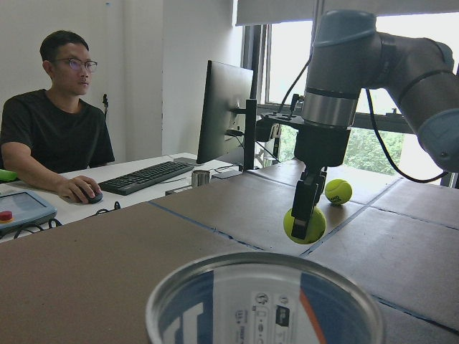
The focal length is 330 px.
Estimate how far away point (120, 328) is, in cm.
39.5
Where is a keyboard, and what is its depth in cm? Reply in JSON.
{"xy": [126, 184], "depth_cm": 118.6}
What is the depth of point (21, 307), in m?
0.421
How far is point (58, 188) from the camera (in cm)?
108.9
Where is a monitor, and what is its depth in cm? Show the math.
Pixel: (228, 82)
Edge pixels: (221, 157), (231, 65)
Span in the image = sqrt((231 - 221)**2 + (157 - 65)**2) = 93 px
Real span ~ 31.5 cm
Depth = focal length * real span / span in the image = 330 * 31.5 / 93 = 111.8 cm
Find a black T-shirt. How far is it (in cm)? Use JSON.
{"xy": [66, 141], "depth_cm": 141.2}
